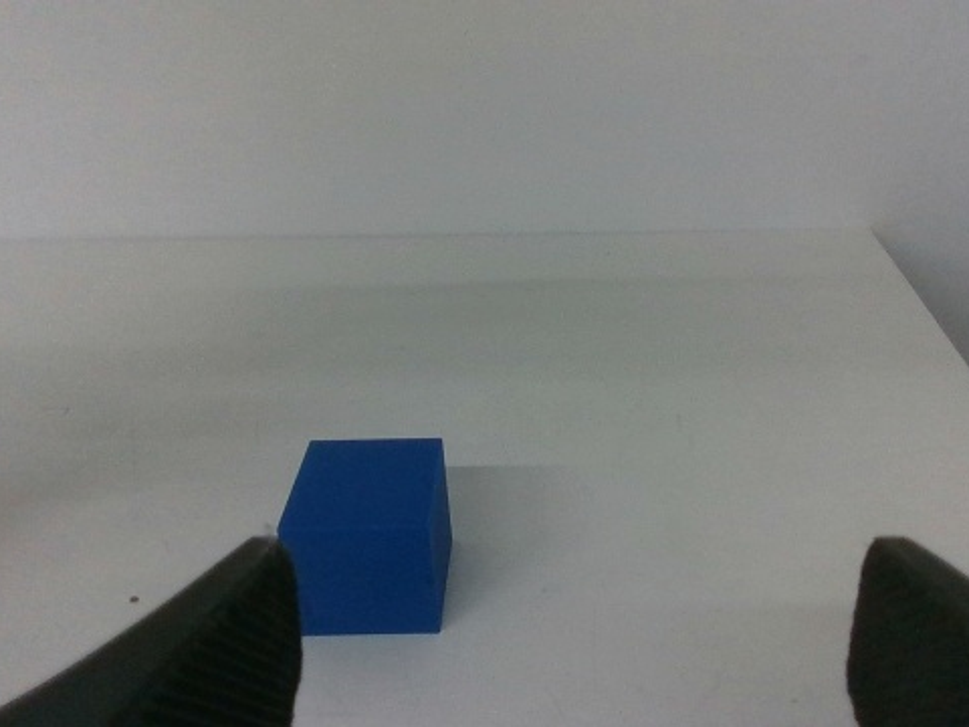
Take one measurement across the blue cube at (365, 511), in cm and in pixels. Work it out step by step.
Physical size ≈ 6.6 cm
Endpoints: (365, 441), (365, 633)
Apparent size = 633 − 441 = 192 px
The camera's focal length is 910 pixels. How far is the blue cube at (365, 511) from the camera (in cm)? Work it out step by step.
Distance from the camera = focal length × physical size ÷ apparent size = 910 × 6.6 ÷ 192 = 31.3 cm
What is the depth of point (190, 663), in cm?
8.5
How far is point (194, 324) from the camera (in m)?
0.53
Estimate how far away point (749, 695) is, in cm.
29.1
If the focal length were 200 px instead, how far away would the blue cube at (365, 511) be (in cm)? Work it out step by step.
Distance from the camera = focal length × physical size ÷ apparent size = 200 × 6.6 ÷ 192 = 6.9 cm
